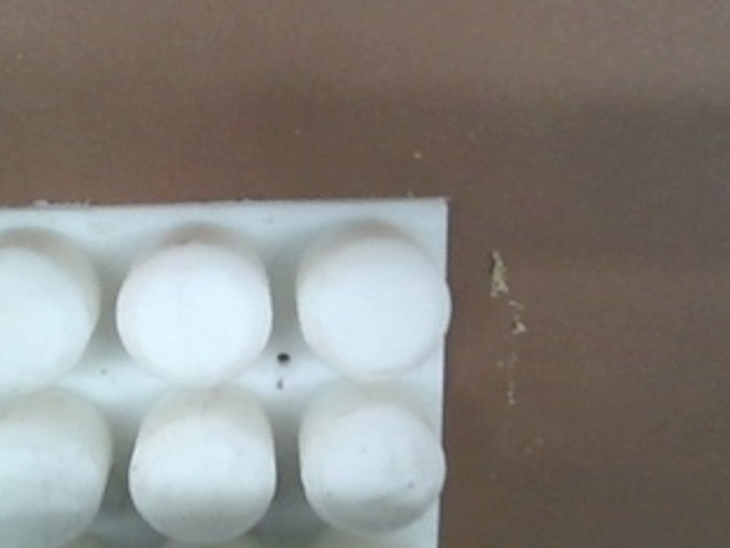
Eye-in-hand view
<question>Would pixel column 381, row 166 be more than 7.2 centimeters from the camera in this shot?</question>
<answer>yes</answer>
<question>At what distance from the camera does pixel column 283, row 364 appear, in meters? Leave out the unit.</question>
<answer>0.182</answer>
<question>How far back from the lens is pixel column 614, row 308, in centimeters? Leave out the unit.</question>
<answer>19.0</answer>
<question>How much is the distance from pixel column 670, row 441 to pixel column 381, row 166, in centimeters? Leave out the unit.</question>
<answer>8.9</answer>
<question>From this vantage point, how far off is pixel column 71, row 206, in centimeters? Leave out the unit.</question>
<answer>16.9</answer>
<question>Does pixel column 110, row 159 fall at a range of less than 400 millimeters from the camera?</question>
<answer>yes</answer>
